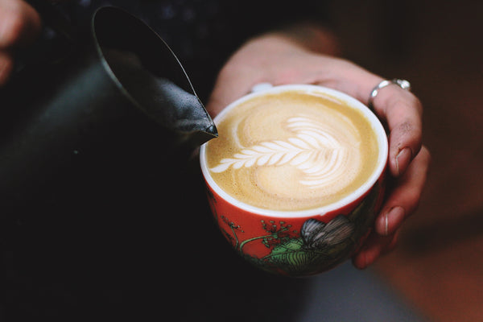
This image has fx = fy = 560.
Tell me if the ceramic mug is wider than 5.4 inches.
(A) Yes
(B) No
B
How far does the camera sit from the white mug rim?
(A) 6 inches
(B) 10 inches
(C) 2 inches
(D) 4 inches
B
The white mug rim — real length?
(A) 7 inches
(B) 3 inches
B
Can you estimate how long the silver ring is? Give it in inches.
1 inch.
